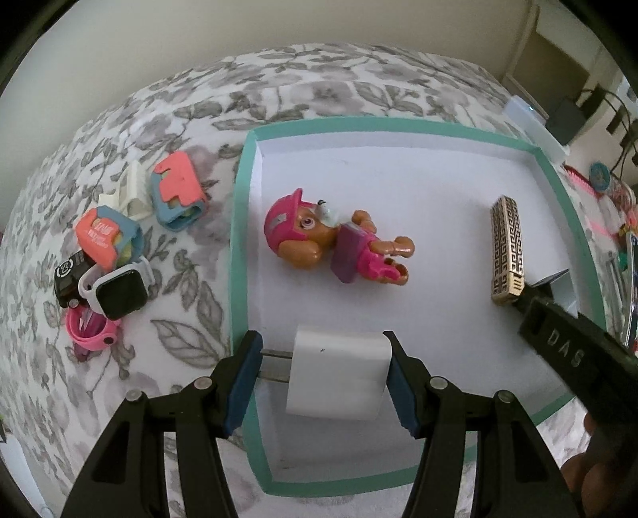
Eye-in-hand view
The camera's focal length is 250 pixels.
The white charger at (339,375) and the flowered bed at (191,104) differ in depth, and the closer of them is the white charger.
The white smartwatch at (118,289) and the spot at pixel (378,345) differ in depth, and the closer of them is the spot at pixel (378,345).
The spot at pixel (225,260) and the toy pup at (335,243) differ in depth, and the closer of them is the toy pup at (335,243).
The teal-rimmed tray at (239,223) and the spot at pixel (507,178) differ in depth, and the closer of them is the teal-rimmed tray at (239,223).
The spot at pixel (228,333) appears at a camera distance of 14.1 cm.
